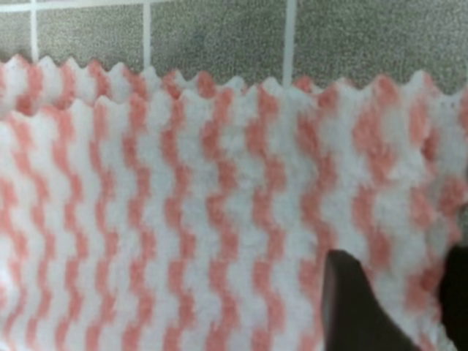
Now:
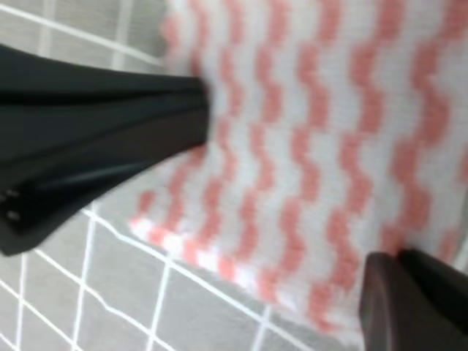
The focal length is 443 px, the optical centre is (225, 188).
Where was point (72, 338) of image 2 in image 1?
out of view
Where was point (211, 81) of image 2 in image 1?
out of view
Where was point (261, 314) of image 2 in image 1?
out of view
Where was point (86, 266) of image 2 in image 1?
out of view
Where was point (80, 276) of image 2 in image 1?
out of view
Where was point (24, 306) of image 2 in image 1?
out of view
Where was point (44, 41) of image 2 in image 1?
out of view
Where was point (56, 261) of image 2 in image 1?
out of view
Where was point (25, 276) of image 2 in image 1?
out of view
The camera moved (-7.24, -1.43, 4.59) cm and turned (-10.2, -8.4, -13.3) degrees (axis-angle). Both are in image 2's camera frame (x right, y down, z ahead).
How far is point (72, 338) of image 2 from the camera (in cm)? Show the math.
Match in image 1: out of view, so can't triangulate
Estimated depth ≈ 24.3 cm
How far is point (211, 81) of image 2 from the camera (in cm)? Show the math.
Match in image 1: out of view, so can't triangulate
Estimated depth ≈ 16.3 cm
